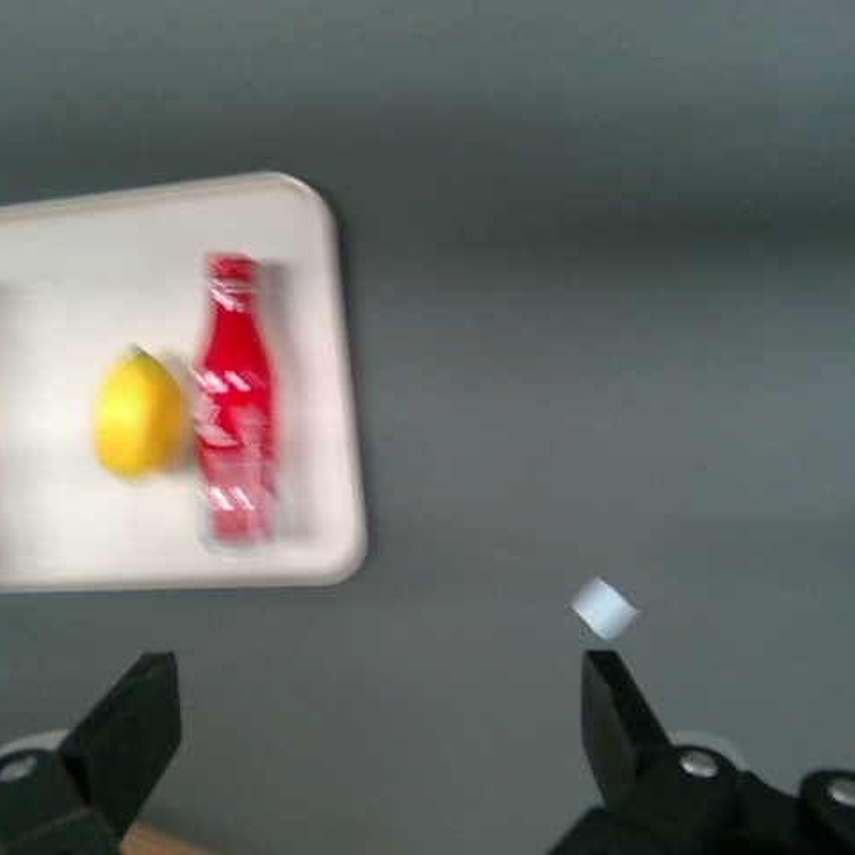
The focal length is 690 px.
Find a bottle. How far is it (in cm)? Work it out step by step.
Location: (232, 408)
Edges: (228, 253), (238, 548)
Size in pixels = √((238 − 228)² + (548 − 253)²) = 295 px
Physical size ≈ 19.0 cm
Depth = focal length × physical size ÷ size in pixels = 690 × 19.0 ÷ 295 = 44.4 cm
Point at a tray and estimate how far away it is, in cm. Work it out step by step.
Location: (61, 284)
Edges: (80, 198), (130, 587)
Size in pixels = √((130 − 80)² + (587 − 198)²) = 392 px
Physical size ≈ 27.3 cm
Depth = focal length × physical size ÷ size in pixels = 690 × 27.3 ÷ 392 = 48.1 cm
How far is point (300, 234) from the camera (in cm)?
44.5
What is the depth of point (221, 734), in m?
0.51
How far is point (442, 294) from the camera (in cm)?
44.3
